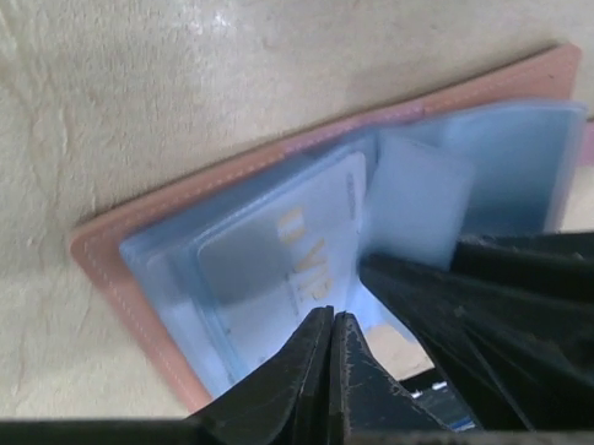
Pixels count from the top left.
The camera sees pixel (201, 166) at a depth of 14 cm.
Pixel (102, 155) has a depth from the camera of 13 cm.
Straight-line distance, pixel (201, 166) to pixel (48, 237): 4 cm.
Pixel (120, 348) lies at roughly 17 cm from the camera.
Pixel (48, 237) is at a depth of 14 cm.
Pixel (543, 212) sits 18 cm from the camera.
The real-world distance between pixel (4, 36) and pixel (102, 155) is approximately 3 cm.
